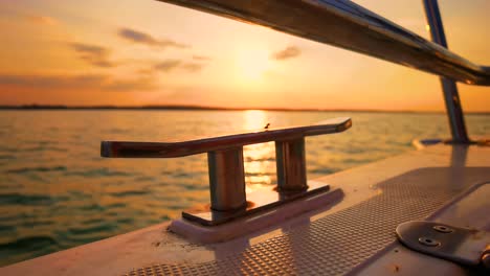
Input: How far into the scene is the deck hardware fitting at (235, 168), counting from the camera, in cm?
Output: 26.5 cm
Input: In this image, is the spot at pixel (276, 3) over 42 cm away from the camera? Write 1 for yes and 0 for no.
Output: 0
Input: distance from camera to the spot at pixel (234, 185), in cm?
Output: 27.0 cm
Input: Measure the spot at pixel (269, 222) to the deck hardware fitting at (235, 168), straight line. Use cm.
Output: 4.6 cm
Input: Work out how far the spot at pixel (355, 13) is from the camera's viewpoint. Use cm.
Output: 23.7 cm
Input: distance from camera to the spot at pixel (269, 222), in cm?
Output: 26.6 cm
